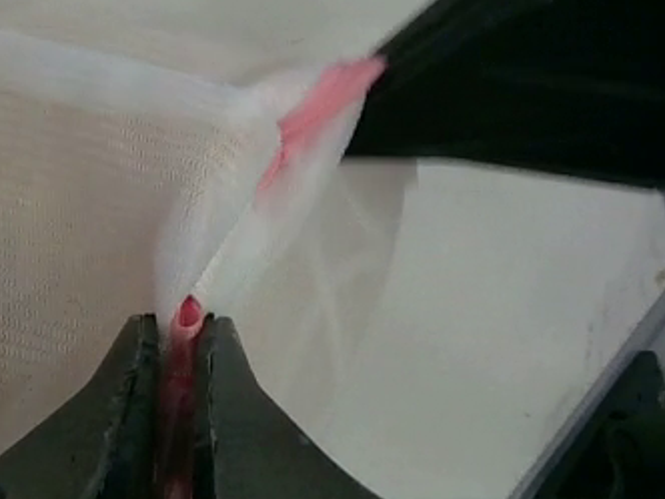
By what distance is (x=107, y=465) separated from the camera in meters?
0.077

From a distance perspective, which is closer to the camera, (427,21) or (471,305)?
(427,21)

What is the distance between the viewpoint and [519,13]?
0.164 metres

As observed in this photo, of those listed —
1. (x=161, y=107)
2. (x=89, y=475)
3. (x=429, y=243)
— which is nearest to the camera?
(x=89, y=475)

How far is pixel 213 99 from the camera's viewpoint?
0.503 feet

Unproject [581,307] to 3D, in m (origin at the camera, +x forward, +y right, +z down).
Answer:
(0.556, 0.167, 0.038)

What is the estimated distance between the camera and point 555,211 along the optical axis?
21.71 inches

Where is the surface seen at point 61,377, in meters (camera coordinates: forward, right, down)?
(0.157, -0.056, 0.026)

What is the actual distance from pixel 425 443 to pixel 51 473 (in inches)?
13.63

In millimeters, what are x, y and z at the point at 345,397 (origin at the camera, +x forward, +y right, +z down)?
(365, 5, 67)

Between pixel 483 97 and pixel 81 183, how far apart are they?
91 mm

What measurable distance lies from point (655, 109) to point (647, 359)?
46.2cm

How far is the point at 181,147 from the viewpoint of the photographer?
0.151 meters

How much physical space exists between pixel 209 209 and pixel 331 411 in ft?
0.742

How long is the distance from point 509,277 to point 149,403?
0.411 metres

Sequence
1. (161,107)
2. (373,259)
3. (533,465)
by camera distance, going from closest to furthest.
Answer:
(161,107)
(373,259)
(533,465)

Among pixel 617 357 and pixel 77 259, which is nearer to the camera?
pixel 77 259

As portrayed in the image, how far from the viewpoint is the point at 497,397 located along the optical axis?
461 millimetres

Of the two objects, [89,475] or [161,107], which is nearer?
[89,475]

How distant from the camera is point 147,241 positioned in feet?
0.505

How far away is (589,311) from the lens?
56.6cm

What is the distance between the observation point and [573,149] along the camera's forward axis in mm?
187
